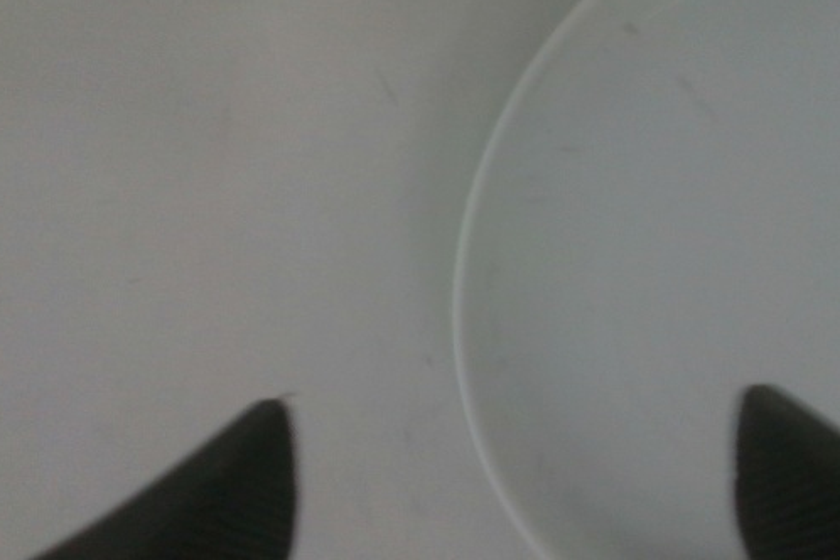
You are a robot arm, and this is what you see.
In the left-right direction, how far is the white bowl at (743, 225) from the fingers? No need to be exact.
right 2 inches
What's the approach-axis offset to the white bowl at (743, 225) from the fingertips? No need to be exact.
3 inches
